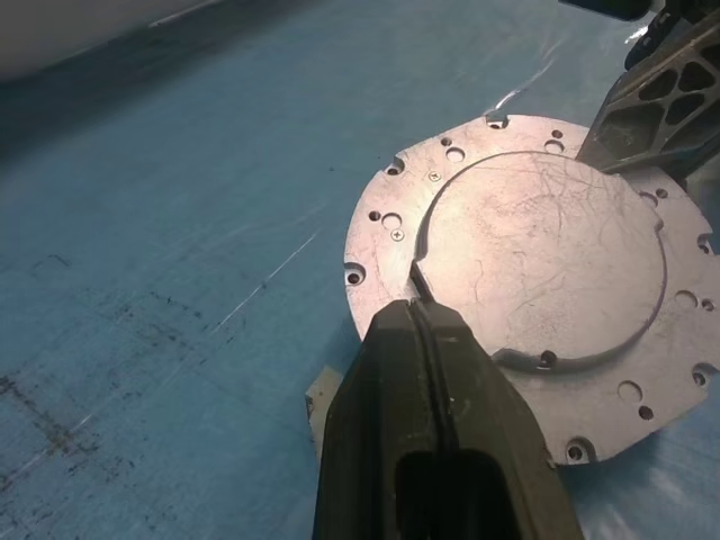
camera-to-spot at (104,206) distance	24cm
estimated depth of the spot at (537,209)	11cm
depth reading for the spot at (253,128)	28cm
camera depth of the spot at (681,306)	10cm
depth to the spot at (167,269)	19cm
